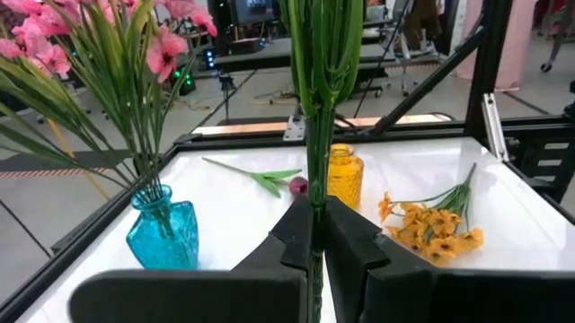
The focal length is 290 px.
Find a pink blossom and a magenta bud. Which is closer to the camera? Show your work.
Pink blossom: pixel (168, 44), depth ≈ 21.5 cm
Magenta bud: pixel (298, 183), depth ≈ 51.7 cm
Depths: 21.5 < 51.7
Closer to the camera: pink blossom
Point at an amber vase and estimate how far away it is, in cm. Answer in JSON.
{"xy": [346, 164], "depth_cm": 45.3}
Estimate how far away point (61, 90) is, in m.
0.240
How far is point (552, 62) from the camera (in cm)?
435.5
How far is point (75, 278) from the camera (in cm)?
41.0
